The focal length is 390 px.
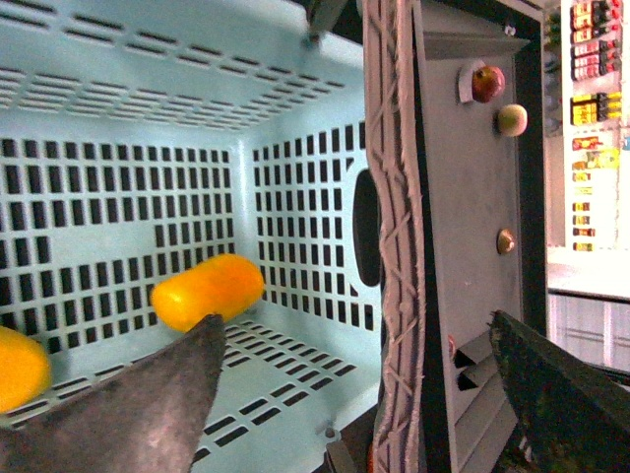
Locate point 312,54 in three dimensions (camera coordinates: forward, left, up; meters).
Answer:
(0.256, 0.001, 0.122)

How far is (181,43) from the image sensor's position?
0.722 ft

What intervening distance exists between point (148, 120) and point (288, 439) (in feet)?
0.927

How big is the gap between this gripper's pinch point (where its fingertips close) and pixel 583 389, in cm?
5.0

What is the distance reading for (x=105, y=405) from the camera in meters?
0.063

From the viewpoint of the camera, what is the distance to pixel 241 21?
0.679 ft

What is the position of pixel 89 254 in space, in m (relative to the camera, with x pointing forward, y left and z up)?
(0.328, 0.189, -0.011)

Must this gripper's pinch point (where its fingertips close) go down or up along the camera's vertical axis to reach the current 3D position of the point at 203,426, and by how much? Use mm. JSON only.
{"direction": "down", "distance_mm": 23}

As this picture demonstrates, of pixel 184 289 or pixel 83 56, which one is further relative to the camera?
pixel 184 289

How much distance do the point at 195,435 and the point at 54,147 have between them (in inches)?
11.96

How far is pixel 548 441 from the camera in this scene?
0.078 meters

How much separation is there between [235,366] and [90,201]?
0.186 meters

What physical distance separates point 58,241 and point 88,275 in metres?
0.036

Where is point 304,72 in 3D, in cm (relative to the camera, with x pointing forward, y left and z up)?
(28.3, 0.7, 12.2)

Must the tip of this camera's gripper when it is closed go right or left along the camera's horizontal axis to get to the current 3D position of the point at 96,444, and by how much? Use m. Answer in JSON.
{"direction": "left", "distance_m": 0.042}

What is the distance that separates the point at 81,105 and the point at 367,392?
311mm

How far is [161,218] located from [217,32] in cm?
20.6

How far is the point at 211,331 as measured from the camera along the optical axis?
0.088 m

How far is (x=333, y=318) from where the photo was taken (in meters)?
0.393

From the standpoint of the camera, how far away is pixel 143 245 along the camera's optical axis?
1.184ft

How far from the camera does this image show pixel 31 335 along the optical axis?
0.299 meters

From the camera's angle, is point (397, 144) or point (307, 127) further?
point (307, 127)

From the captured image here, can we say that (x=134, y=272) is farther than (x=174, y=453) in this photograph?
Yes

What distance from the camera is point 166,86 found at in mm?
276

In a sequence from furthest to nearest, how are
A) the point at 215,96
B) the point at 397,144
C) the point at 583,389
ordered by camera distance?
the point at 215,96
the point at 397,144
the point at 583,389

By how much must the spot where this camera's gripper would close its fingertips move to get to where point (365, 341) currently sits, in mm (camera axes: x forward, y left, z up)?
(269, -38, -76)

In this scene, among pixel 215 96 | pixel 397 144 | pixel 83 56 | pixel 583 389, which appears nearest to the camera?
pixel 583 389
